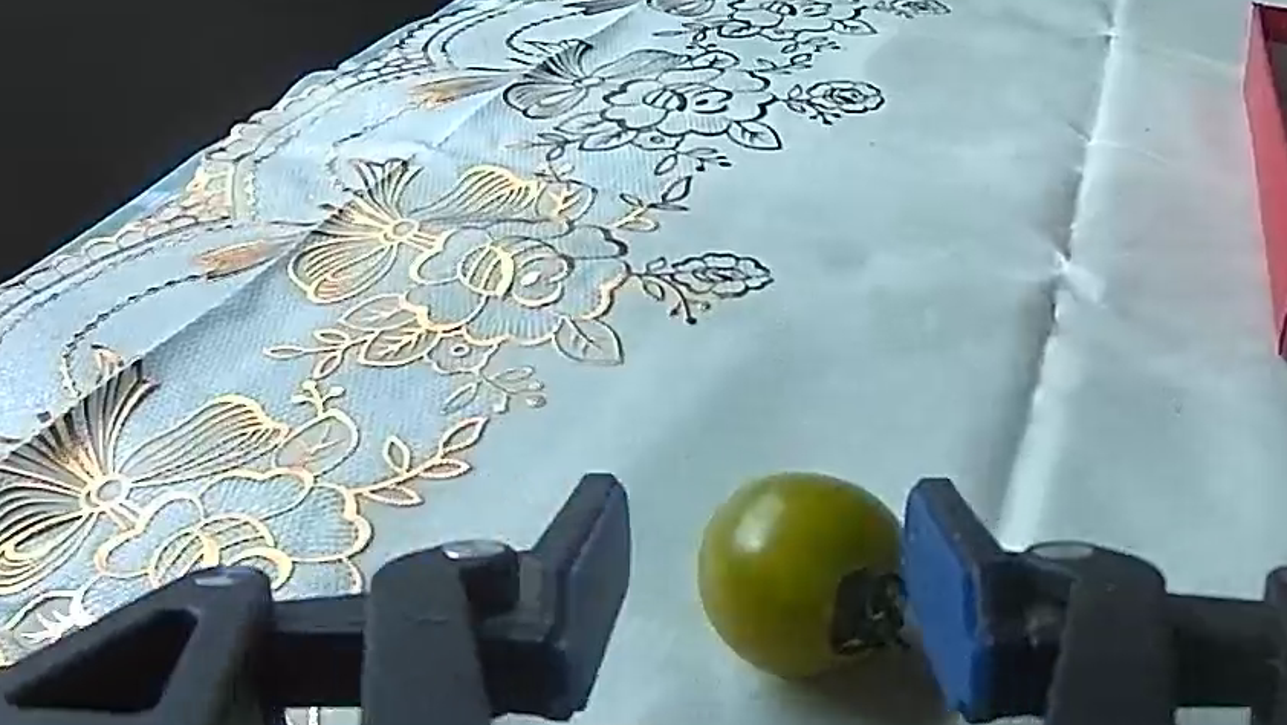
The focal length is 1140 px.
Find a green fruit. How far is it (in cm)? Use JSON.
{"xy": [797, 555], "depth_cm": 16.3}
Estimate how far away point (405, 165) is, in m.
0.34
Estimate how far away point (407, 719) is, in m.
0.07
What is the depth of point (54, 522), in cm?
19.4
